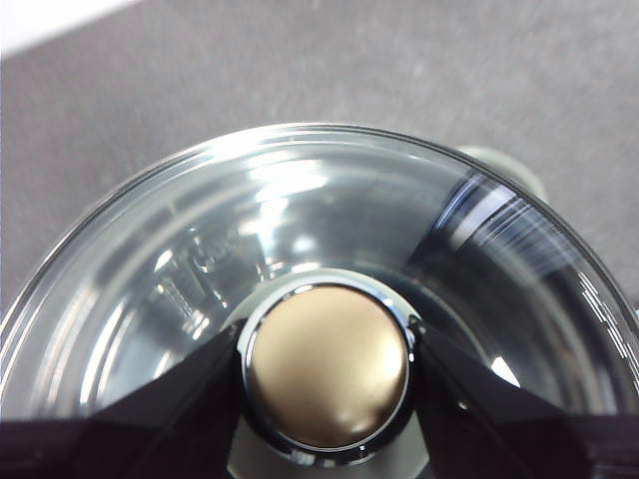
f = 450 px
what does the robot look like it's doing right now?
it seems to be gripping or reaching for the knob of a lid.
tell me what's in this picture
a close-up of a shiny, see-through pot lid with a round tan knob in the middle, with dark gripper fingers around the knob and a grey surface behind.
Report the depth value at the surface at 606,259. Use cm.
approx. 36.1 centimetres
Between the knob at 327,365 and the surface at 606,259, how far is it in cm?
approx. 34.1 centimetres
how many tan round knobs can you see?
just one
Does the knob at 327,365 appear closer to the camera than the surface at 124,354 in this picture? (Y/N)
Y
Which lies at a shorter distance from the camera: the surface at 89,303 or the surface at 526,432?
the surface at 526,432
